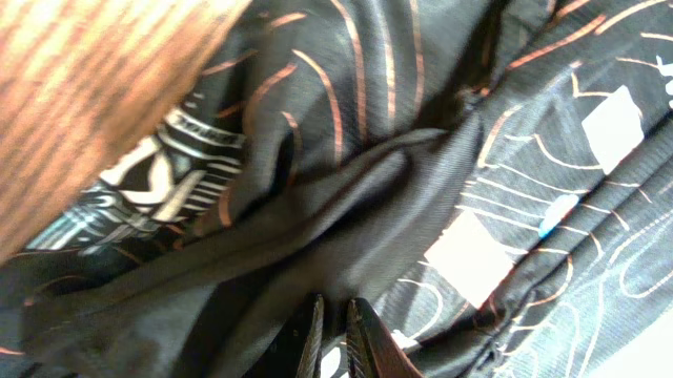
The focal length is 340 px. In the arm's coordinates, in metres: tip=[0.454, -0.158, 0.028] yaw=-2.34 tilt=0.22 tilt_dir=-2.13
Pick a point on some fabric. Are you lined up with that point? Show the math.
Fabric: pixel (464, 131)
Spot straight below the gripper: (334, 310)
Offset right in the image ≈ 0.031 m
Offset up in the image ≈ 0.050 m
Image right, in the arm's axes = (cos(yaw), sin(yaw)) = (cos(-2.34), sin(-2.34)) = (-0.696, -0.718)
Image up, in the arm's axes = (-sin(yaw), cos(yaw)) = (0.718, -0.696)
Move = offset right × image right + offset up × image up = 0.031 × (-0.696, -0.718) + 0.050 × (0.718, -0.696) = (0.014, -0.057) m
Target = tip + move = (0.454, -0.158) + (0.014, -0.057) = (0.468, -0.215) m
Distance to move = √(0.014² + (-0.057)²) = 0.059 m
Lined up (within 0.02 m)? 0.059 ≥ 0.02, so no
